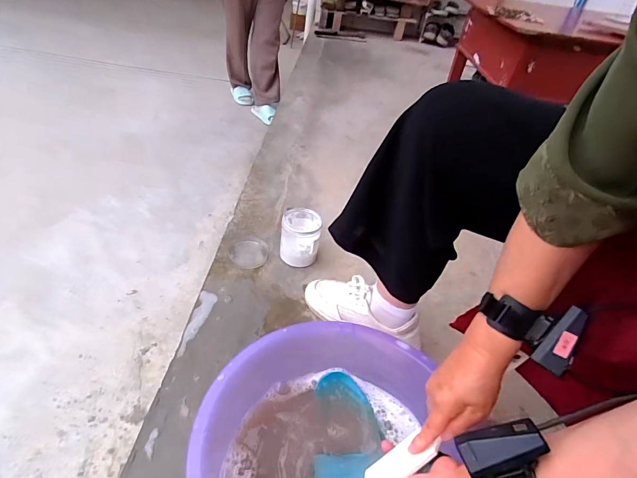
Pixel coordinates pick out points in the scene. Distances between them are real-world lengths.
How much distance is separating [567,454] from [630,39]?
1.030 ft

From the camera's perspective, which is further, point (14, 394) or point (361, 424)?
point (14, 394)

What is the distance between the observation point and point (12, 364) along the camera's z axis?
91.2cm

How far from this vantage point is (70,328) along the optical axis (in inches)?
40.01

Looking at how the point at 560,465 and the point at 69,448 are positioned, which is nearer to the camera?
the point at 560,465

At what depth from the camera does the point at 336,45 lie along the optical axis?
8.069 ft

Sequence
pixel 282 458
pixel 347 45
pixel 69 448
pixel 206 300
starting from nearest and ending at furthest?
pixel 282 458 → pixel 206 300 → pixel 69 448 → pixel 347 45

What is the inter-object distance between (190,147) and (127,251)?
0.817m

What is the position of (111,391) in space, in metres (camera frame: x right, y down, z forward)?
(-0.500, 0.366, 0.892)

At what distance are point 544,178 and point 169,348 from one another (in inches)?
37.24

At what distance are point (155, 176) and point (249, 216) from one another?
0.882m

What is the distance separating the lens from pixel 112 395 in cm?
88.3

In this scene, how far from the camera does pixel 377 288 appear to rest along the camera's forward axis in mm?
620

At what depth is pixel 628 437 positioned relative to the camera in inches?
11.95

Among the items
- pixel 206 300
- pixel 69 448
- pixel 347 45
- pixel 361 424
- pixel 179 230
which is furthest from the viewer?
pixel 347 45

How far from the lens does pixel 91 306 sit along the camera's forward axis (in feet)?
3.535

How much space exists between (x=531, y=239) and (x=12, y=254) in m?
1.439

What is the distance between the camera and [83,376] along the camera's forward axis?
911mm

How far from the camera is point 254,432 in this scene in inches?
19.82

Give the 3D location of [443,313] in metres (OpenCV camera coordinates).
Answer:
(0.238, 0.143, 0.750)

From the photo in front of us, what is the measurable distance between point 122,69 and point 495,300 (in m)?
2.739

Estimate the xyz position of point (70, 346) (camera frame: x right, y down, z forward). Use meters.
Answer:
(-0.656, 0.283, 0.974)

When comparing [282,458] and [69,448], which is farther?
[69,448]
